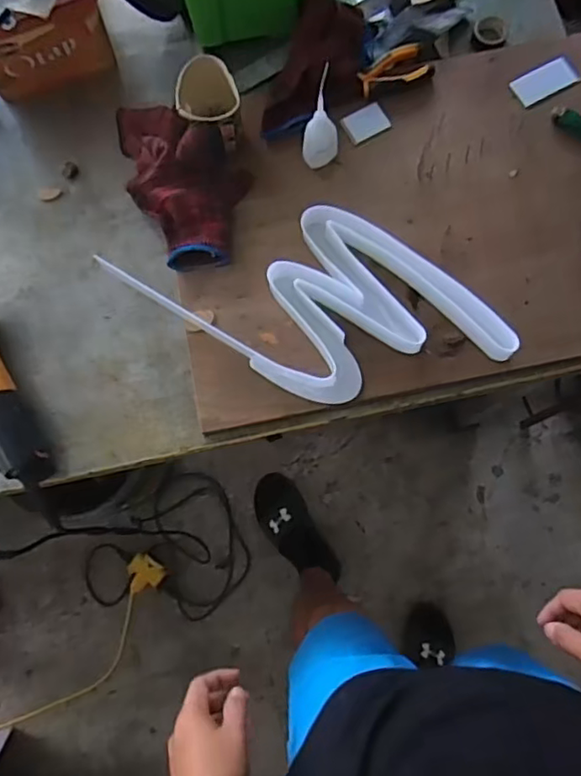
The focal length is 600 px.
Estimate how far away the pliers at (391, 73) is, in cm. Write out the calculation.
Edges: (362, 88), (433, 65)
Actual span across the view ~ 9.4 cm
Span in pixels = sqrt((433 - 362)**2 + (88 - 65)**2) = 75 px
Depth = focal length * actual span / span in pixels = 600 * 9.4 / 75 = 75.2 cm
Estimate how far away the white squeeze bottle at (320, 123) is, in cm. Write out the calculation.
Edges: (325, 62), (325, 166)
Actual span across the view ~ 11.9 cm
Span in pixels = 166 - 62 = 104 px
Depth = focal length * actual span / span in pixels = 600 * 11.9 / 104 = 68.7 cm
